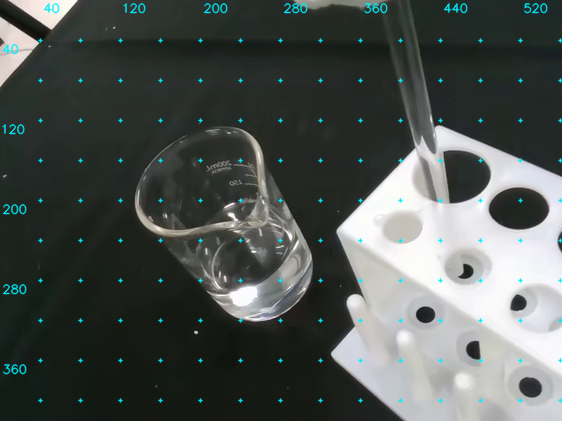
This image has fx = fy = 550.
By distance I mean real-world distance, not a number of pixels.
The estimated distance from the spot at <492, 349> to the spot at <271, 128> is 25.8 centimetres.
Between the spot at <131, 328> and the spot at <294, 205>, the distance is 13.2 centimetres.
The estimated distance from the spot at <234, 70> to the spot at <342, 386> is 29.7 centimetres.
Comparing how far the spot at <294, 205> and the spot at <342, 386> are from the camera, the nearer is the spot at <342, 386>.
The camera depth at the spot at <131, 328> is 35.4 centimetres.
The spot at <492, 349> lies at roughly 21.0 centimetres from the camera.
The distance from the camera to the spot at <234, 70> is 48.2 centimetres.
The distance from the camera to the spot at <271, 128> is 42.3 centimetres.
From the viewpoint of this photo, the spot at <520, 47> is 39.0 centimetres away.
